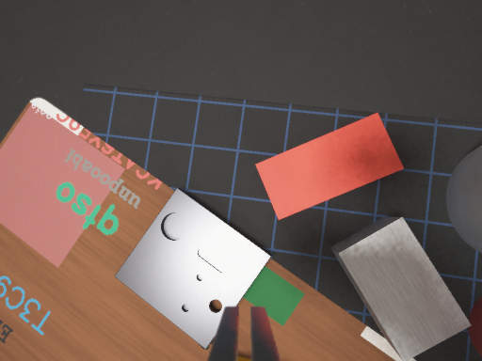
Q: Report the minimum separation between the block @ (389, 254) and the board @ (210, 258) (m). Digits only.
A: 0.047
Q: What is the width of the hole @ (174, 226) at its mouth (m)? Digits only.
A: 0.023
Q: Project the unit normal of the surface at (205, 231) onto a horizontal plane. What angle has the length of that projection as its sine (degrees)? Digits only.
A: 0
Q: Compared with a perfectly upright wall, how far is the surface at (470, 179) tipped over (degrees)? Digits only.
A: 2
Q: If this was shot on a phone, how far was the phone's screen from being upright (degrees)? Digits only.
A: 81
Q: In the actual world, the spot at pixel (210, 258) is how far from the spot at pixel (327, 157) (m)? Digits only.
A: 0.123
